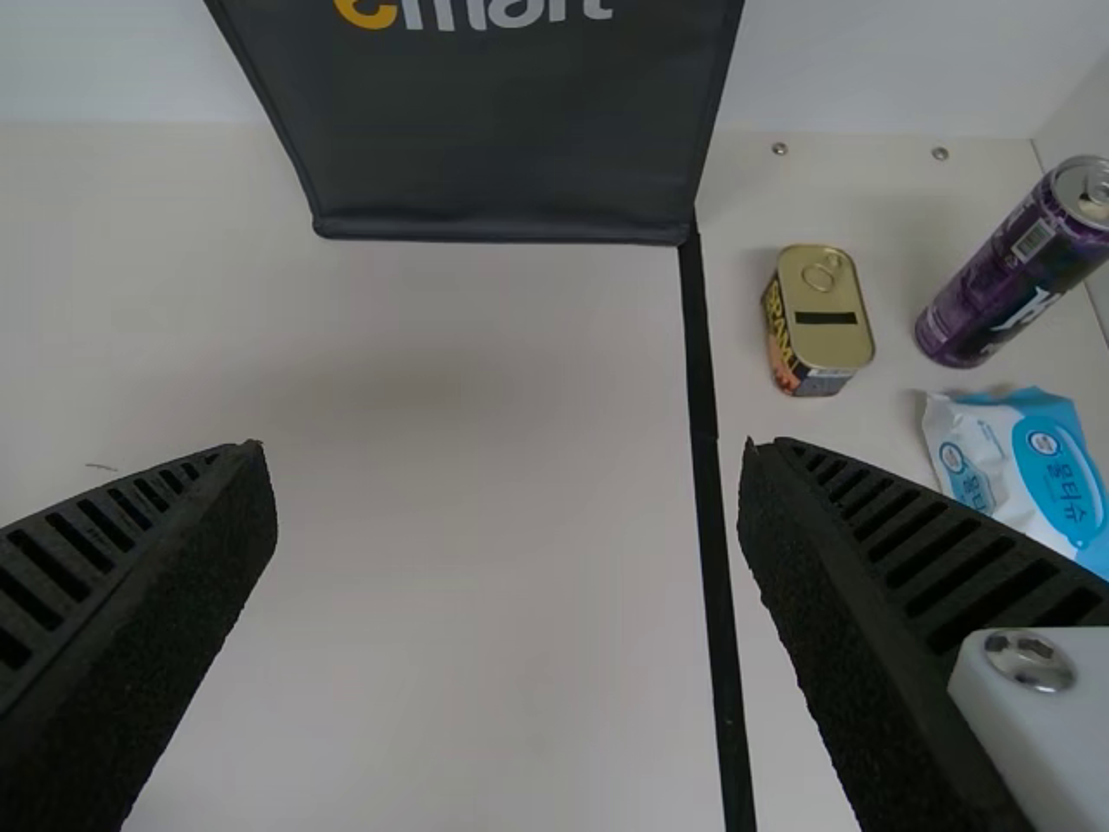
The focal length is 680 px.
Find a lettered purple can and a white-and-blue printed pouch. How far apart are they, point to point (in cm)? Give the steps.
Lettered purple can: pixel (1014, 269), depth: about 40.7 cm
White-and-blue printed pouch: pixel (1023, 465), depth: about 40.8 cm
Offset in the image plane: about 11.9 cm
Depth offset = 40.8 - 40.7 = 0.1 cm
Straight-line distance = sqrt(offset in the image plane^2 + depth offset^2) = sqrt(11.9^2 + 0.1^2) = 11.9 cm
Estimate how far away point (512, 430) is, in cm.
47.3
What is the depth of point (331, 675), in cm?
40.5
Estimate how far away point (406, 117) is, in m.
0.44
